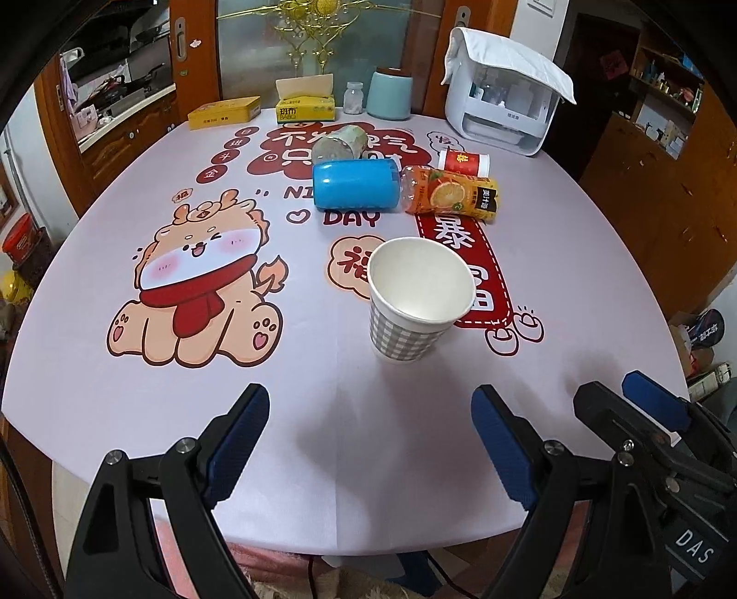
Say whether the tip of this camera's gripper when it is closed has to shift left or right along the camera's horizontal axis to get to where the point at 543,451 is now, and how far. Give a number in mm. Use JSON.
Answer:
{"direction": "right", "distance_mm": 54}

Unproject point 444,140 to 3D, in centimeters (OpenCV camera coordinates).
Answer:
(17.6, -38.8, 53.9)

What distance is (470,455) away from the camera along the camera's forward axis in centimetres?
19.4

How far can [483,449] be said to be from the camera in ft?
0.65

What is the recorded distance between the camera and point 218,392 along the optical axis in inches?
7.96

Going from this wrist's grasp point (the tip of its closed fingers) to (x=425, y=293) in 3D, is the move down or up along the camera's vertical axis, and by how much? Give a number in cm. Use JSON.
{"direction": "up", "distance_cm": 5.0}

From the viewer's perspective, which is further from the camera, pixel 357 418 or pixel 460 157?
pixel 460 157

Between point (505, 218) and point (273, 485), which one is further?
point (505, 218)

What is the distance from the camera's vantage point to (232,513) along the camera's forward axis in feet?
0.49

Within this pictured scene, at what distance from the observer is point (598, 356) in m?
0.26

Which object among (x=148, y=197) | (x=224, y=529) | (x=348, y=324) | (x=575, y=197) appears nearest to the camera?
(x=224, y=529)

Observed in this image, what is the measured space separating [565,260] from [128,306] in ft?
1.92

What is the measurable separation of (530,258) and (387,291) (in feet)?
0.82

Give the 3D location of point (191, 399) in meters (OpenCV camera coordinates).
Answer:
(-0.145, 0.072, 0.195)

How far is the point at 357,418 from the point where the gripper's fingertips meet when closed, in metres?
0.09

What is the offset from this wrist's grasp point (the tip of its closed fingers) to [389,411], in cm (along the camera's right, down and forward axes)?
(1.8, 4.2, 8.1)

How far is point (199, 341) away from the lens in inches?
8.83

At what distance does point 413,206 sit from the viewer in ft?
1.07

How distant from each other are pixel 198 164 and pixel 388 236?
39.2 centimetres

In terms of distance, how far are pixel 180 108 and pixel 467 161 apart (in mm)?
853

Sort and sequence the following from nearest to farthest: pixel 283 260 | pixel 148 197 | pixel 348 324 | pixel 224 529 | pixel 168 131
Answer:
pixel 224 529, pixel 348 324, pixel 283 260, pixel 148 197, pixel 168 131

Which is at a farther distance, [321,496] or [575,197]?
[575,197]

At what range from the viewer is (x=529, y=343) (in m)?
0.26

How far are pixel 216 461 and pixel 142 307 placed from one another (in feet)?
0.87

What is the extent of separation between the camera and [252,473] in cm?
17.1

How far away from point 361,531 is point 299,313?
191 millimetres

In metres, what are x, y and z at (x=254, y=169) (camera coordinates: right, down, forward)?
(-0.181, -0.231, 0.391)
